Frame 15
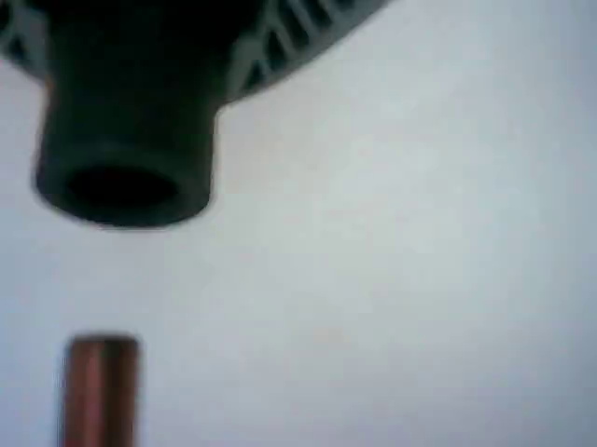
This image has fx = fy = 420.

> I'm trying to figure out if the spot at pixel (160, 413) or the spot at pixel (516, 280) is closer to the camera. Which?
the spot at pixel (160, 413)
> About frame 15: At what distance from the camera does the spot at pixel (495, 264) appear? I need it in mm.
235 millimetres
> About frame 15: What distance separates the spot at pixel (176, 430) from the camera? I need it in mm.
194 millimetres
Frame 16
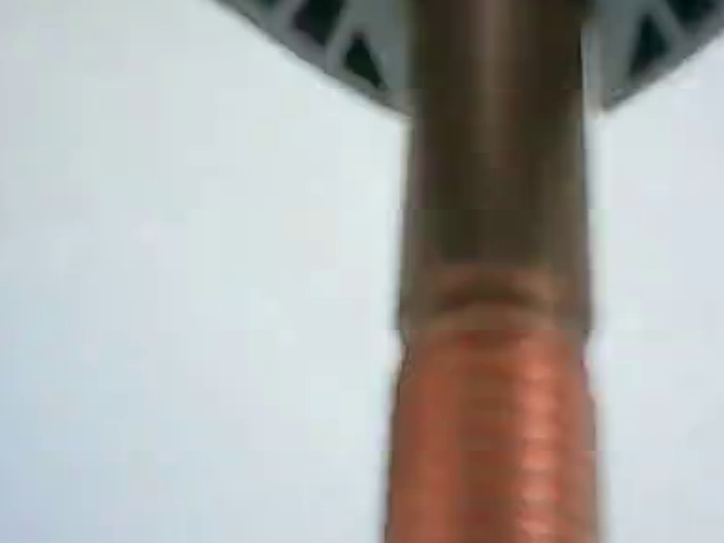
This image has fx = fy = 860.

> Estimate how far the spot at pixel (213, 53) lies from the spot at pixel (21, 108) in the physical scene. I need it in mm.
39 millimetres
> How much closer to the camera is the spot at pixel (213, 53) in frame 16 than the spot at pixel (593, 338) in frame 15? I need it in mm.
68 millimetres
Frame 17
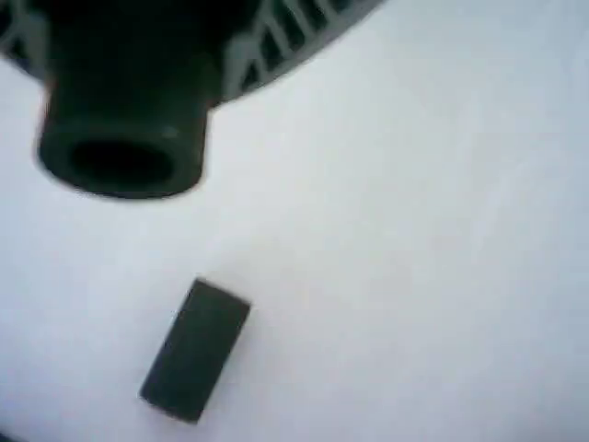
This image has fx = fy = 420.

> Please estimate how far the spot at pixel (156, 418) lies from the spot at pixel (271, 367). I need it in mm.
85 millimetres
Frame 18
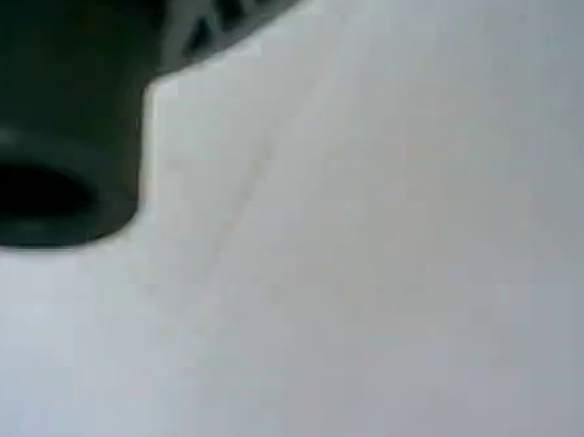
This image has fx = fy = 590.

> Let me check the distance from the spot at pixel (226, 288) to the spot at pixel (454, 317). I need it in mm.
95 millimetres
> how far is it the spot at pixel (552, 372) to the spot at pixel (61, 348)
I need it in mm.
197 millimetres
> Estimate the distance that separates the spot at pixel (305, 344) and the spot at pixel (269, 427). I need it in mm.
35 millimetres
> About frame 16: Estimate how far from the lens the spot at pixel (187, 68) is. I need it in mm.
157 millimetres
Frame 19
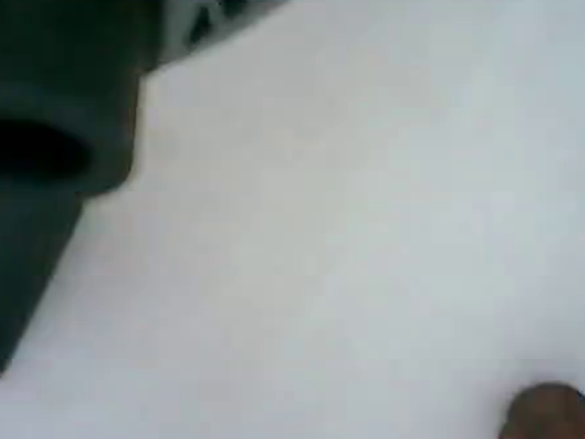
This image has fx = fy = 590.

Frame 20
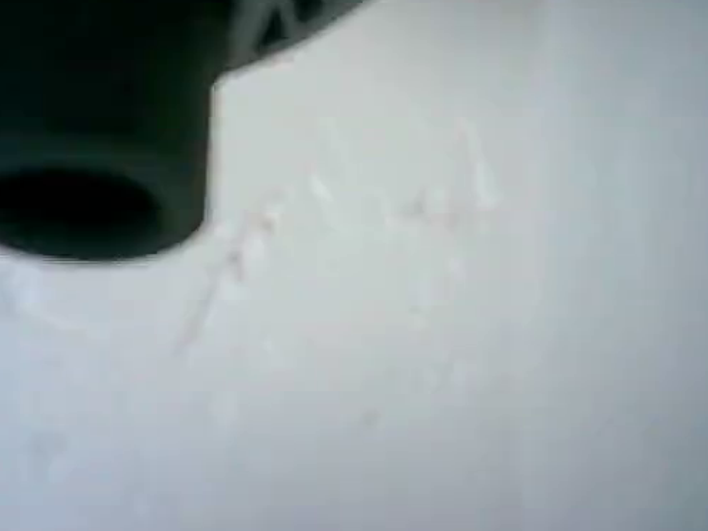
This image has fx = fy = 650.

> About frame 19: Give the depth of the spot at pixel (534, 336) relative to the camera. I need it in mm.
239 millimetres
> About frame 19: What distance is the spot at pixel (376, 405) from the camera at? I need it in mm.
224 millimetres
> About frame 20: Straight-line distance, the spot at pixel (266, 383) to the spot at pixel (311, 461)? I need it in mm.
35 millimetres
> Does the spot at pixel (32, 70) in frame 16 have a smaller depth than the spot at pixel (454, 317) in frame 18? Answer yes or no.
yes
